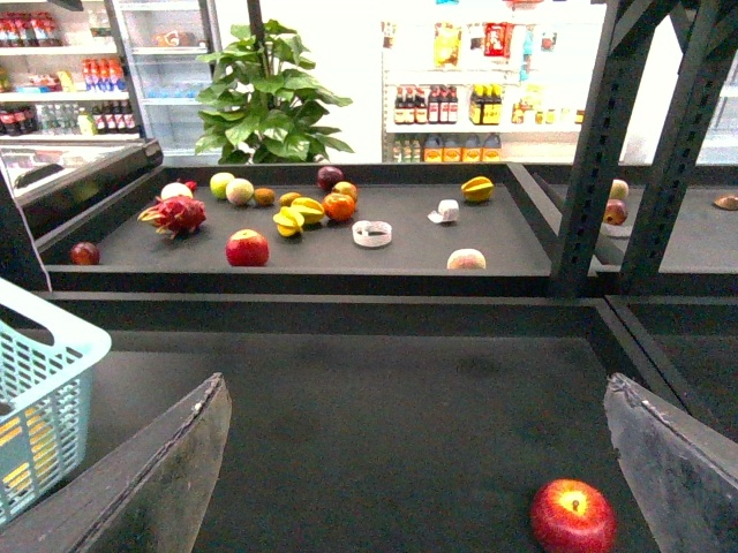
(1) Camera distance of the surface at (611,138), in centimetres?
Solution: about 65.3 cm
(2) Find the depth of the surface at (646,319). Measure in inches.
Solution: about 31.2 in
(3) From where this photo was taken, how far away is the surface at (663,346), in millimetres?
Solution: about 774 mm
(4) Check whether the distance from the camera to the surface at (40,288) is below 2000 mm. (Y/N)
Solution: Y
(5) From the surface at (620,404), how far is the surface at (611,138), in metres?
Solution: about 0.674 m
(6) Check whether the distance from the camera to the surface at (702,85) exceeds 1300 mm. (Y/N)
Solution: N
